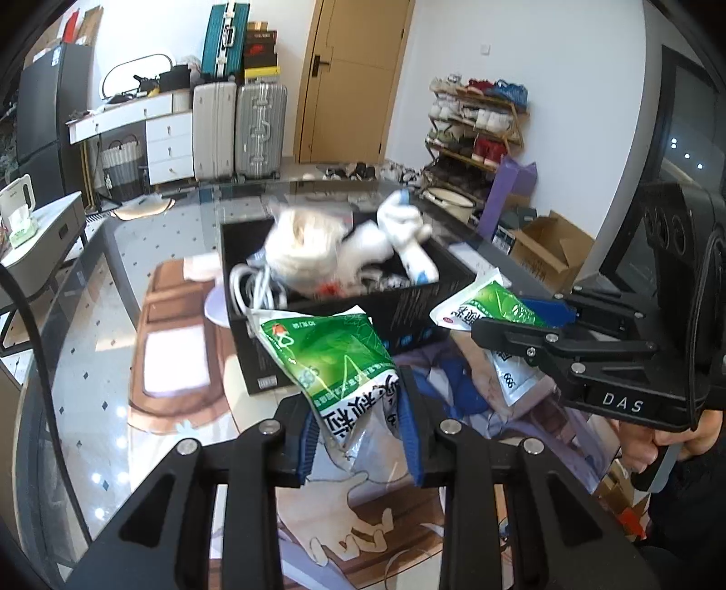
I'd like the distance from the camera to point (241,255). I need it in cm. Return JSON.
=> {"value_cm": 22.2}
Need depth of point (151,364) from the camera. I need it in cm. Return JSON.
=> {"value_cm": 16.9}
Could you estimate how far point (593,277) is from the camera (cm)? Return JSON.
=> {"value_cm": 146.6}
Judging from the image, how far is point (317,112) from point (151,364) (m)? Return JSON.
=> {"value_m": 2.538}
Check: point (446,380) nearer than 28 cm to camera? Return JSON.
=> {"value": true}
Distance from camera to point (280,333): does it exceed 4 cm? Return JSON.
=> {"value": true}
